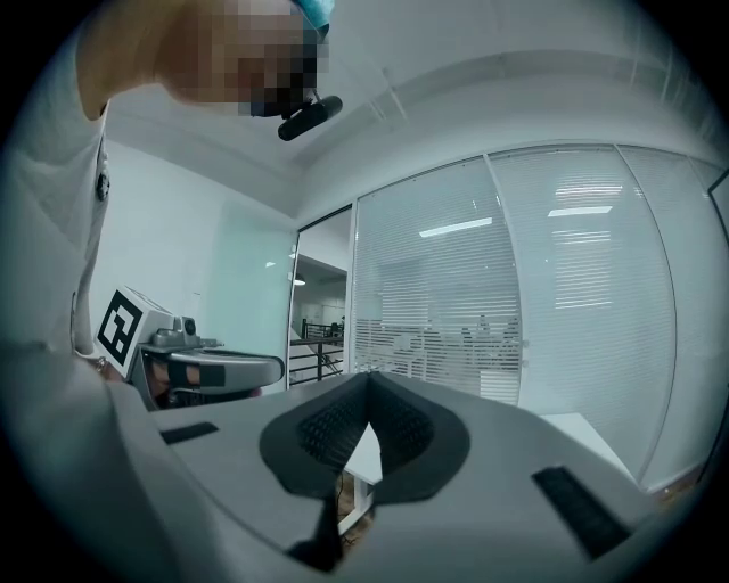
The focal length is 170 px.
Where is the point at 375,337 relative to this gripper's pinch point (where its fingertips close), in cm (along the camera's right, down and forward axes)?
(6.1, 26.0, 99.6)

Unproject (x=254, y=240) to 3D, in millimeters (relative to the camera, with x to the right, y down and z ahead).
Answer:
(-1108, -485, 1492)

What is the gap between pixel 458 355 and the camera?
809 mm

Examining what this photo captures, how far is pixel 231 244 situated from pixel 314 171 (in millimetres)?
1309

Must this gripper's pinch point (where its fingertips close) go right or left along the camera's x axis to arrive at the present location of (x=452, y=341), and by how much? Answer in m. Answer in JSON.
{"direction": "right", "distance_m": 0.460}

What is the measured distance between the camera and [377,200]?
125.4 centimetres

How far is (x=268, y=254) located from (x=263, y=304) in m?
0.51

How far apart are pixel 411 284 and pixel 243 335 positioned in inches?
61.33

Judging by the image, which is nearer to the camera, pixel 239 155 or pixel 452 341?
pixel 452 341

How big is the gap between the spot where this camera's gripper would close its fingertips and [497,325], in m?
0.91

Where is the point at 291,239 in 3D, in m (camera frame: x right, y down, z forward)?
(-0.844, -0.558, 1.784)

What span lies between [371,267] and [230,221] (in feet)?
4.63

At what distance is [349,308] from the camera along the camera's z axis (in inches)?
49.17

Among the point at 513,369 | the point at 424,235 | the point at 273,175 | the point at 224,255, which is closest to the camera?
the point at 513,369

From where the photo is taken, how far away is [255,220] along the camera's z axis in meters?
1.49

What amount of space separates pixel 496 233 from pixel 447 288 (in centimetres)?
40.6

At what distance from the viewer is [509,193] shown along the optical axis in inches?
29.23

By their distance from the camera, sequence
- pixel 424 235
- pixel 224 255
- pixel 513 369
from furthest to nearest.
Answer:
pixel 224 255 → pixel 424 235 → pixel 513 369

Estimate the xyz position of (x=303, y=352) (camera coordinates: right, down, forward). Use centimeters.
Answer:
(-86.2, 85.1, 218.9)

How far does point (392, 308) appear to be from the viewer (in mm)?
1064

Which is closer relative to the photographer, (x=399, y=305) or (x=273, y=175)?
(x=399, y=305)

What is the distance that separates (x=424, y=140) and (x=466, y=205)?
2.488ft

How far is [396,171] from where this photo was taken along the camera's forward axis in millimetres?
1195

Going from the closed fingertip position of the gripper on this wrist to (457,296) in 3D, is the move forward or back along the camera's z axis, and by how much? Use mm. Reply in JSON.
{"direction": "forward", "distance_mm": 754}

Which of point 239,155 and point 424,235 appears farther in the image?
point 239,155

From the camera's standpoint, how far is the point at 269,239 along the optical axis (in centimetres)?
160.5

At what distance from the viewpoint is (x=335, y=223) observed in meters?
1.73
